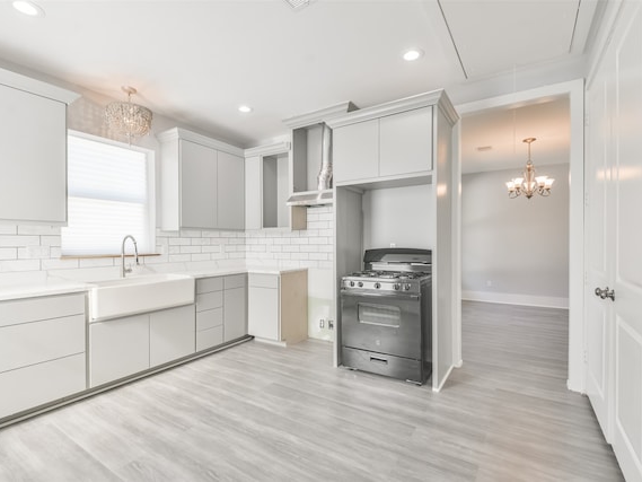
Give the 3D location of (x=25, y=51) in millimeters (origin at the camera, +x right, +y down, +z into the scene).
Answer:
(-2244, -1437, 2433)

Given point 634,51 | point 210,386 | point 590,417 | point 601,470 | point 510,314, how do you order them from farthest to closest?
point 510,314 → point 210,386 → point 590,417 → point 601,470 → point 634,51

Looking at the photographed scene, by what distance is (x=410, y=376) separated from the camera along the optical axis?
272cm

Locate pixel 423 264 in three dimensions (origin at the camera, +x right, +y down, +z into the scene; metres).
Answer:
(0.99, 0.23, 3.13)

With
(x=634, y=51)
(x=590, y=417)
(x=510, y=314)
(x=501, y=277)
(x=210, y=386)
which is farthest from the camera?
(x=501, y=277)

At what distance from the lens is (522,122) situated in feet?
13.0

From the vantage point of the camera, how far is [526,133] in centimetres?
437

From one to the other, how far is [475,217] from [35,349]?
700 centimetres

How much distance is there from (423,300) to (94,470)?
2.44m

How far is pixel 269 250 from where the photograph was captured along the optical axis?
14.9 feet

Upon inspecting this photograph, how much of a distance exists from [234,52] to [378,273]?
2244mm

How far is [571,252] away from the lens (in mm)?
2573

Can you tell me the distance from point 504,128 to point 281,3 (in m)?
3.37

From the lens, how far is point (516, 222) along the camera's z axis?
20.9 feet

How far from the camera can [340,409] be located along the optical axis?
235 cm

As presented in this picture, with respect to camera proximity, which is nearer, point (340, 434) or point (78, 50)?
point (340, 434)

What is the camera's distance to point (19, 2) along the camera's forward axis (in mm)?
1951

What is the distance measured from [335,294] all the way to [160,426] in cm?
173

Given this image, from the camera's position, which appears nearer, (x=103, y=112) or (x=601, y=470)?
(x=601, y=470)

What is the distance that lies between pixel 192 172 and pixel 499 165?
5.41m

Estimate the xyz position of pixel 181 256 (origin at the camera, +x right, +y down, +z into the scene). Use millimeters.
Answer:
(-1669, 190, 3838)

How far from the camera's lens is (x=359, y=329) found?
2.98 metres

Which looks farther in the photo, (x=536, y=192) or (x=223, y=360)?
(x=536, y=192)
